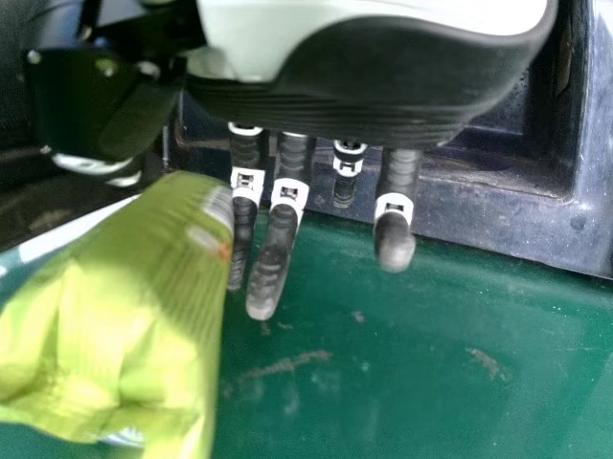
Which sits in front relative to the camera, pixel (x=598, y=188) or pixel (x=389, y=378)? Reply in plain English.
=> That would be pixel (x=389, y=378).
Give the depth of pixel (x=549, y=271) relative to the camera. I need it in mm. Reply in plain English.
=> It's about 183 millimetres away.
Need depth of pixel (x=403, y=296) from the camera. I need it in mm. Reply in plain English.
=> Looks like 176 millimetres.
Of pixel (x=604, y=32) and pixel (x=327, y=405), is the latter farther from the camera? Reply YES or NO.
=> NO
